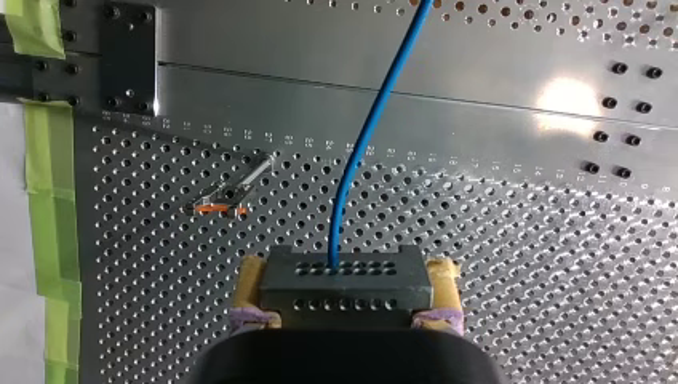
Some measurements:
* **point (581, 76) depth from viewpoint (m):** 0.43
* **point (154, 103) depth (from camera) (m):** 0.46
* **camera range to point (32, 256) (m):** 0.52
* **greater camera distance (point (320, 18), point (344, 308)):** point (320, 18)
